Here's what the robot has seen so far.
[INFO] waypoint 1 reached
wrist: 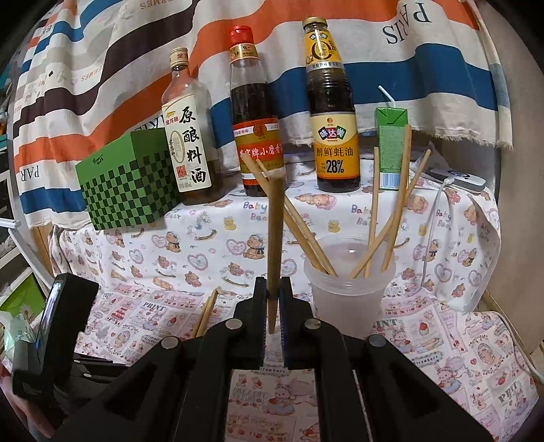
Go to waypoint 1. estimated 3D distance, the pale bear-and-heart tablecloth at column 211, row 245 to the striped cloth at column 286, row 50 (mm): 303
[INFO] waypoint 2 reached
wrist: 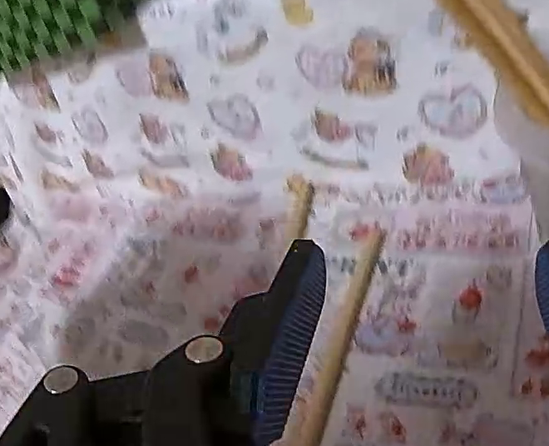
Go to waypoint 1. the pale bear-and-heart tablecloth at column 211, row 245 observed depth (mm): 294
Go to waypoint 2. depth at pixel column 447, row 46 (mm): 224
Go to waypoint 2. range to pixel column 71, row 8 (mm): 269
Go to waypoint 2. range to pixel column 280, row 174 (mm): 338
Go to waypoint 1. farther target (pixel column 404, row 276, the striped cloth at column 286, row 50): pixel column 404, row 276
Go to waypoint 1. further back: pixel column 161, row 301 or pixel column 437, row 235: pixel column 161, row 301
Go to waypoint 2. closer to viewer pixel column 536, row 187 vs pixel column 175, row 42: pixel column 536, row 187
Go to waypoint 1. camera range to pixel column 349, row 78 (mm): 229
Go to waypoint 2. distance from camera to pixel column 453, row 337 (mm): 220
